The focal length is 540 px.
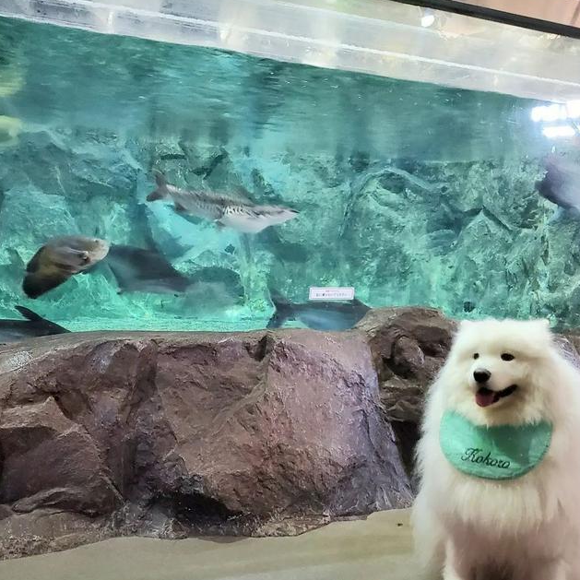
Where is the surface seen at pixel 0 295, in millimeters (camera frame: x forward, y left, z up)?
(2816, 1526, -30)

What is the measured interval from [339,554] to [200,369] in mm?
917

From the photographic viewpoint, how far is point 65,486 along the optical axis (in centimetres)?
206

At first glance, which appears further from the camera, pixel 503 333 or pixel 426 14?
pixel 426 14

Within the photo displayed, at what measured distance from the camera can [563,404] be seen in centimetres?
150

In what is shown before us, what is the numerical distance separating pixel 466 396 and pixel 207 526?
3.87 feet

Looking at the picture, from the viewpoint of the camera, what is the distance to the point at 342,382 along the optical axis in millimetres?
2420

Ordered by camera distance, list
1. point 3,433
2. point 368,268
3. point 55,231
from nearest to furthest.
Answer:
point 3,433 < point 55,231 < point 368,268

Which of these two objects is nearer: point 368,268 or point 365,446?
point 365,446

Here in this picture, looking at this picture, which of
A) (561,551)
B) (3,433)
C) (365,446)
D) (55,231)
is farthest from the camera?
(55,231)

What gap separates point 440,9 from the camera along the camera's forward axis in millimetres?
2720

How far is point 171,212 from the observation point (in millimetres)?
3201

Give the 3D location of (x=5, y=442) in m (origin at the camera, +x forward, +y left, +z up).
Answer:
(2.00, 1.08, -0.58)

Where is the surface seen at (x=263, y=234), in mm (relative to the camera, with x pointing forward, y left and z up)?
(3341, 165, 337)

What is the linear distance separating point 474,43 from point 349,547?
107 inches

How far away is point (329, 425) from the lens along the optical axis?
2322 millimetres

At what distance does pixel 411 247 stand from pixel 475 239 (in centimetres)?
47

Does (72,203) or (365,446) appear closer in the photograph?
(365,446)

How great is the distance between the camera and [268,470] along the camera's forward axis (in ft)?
7.12

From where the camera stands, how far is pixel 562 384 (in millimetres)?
1511

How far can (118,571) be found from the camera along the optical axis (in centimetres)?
183

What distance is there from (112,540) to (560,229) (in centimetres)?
333

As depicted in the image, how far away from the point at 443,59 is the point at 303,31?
934 mm
